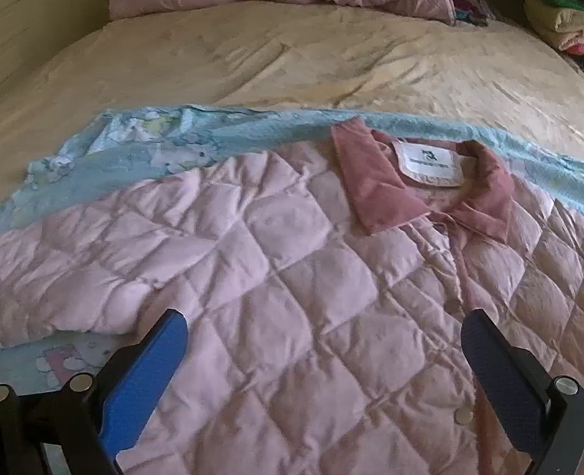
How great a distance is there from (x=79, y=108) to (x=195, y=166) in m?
0.401

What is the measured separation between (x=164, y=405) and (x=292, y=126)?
1.174ft

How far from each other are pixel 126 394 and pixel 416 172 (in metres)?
0.375

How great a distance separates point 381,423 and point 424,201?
24.4 cm

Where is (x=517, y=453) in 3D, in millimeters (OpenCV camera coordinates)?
(166, 170, 172)

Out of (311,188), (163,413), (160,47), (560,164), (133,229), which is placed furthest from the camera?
(160,47)

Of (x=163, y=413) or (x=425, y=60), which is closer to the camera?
(x=163, y=413)

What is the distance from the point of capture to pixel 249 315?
26.4cm

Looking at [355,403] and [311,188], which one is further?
[311,188]

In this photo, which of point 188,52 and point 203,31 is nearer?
point 188,52

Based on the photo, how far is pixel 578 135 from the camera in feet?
1.711

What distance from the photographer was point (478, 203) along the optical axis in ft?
1.093

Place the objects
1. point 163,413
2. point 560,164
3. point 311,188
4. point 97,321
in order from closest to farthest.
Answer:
1. point 163,413
2. point 97,321
3. point 311,188
4. point 560,164

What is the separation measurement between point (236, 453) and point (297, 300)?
134mm

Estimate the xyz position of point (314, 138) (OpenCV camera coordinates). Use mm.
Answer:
(28, -128, 420)

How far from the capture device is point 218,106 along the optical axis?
0.512 metres

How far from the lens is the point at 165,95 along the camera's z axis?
56.6 centimetres

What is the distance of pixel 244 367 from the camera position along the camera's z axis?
0.773 ft

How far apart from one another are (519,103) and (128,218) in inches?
30.47

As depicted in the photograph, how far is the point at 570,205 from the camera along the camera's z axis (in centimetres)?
37.5

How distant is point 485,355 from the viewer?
8.3 cm

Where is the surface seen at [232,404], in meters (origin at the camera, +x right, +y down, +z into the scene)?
(-0.044, 0.119, 0.216)

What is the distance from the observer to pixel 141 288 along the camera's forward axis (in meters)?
0.262
